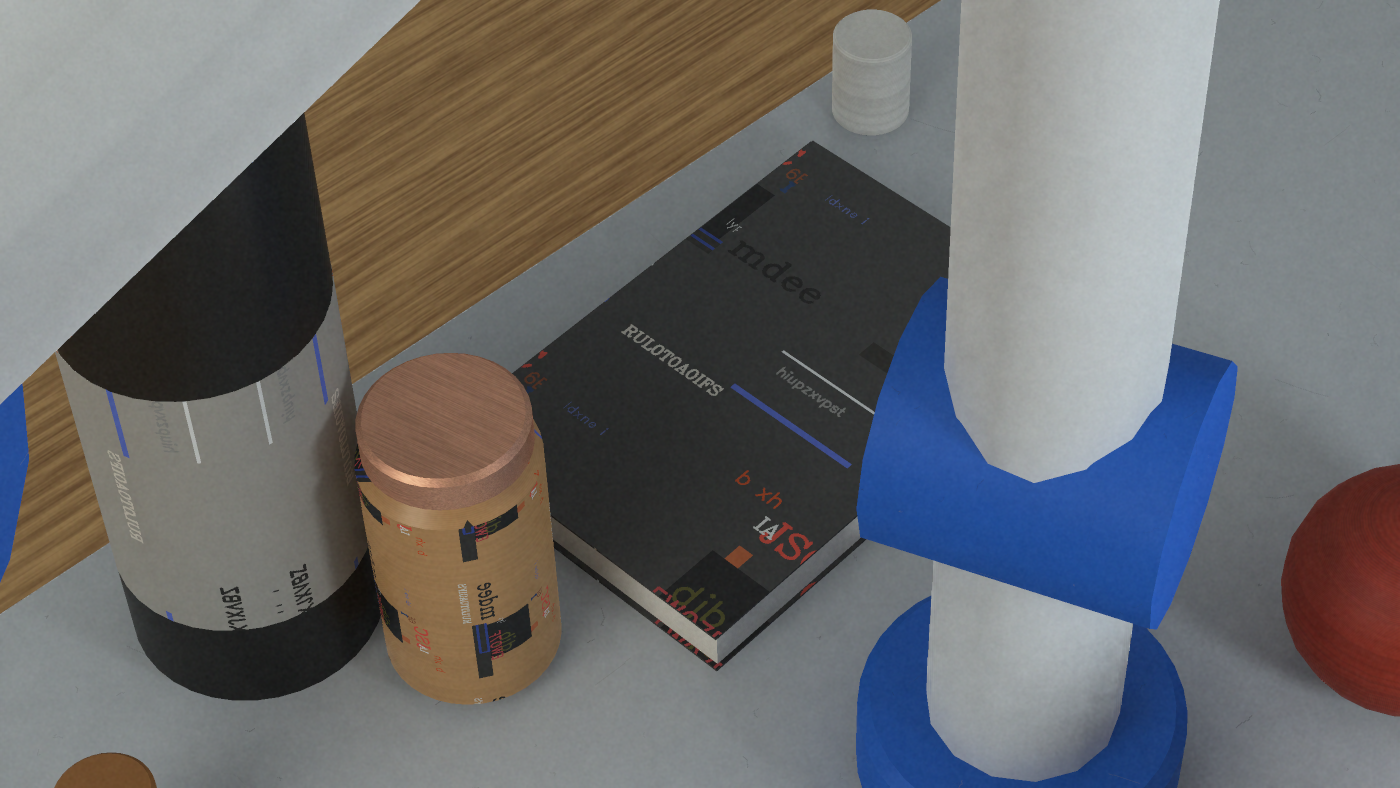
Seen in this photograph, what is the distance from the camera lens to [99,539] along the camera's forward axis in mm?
2011

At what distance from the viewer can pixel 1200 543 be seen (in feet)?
3.349

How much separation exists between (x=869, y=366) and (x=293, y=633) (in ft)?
0.761

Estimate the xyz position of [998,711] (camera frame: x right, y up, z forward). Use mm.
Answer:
(91, -97, 891)

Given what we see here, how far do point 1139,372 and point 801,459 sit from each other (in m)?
0.264

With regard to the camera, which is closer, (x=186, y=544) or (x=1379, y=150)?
(x=186, y=544)

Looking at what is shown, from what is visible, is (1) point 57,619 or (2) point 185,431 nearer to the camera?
(2) point 185,431

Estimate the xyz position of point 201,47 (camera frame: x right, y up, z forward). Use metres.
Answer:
(-0.078, 0.054, 0.458)

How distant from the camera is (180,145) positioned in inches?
18.25

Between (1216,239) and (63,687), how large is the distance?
1.510 ft

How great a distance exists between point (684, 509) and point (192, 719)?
0.597 ft

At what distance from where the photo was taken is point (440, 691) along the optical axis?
3.192 ft

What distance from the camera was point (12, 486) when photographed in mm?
488

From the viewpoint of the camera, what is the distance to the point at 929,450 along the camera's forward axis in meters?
0.813

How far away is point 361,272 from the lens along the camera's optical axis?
217.1 cm

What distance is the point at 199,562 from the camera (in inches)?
36.57

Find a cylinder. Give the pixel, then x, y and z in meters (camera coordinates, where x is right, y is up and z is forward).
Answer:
(871, 72), at (0.066, 0.125, 1.131)

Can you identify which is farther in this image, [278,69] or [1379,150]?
[1379,150]
